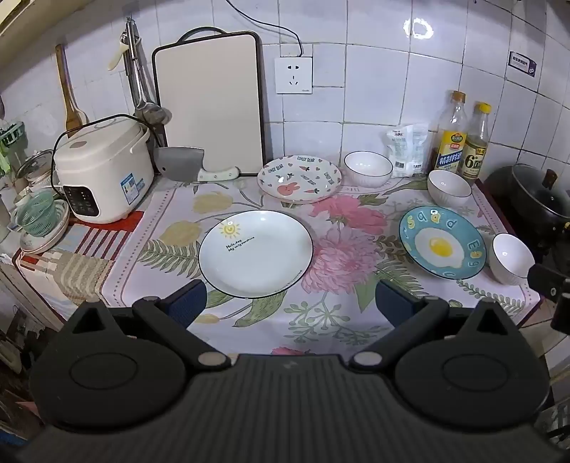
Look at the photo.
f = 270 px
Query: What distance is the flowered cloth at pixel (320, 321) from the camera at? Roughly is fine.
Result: 39 cm.
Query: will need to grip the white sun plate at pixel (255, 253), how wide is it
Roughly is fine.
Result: 21 cm.
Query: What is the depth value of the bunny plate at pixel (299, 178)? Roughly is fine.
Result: 66 cm.
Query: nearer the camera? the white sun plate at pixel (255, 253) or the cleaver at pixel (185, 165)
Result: The white sun plate.
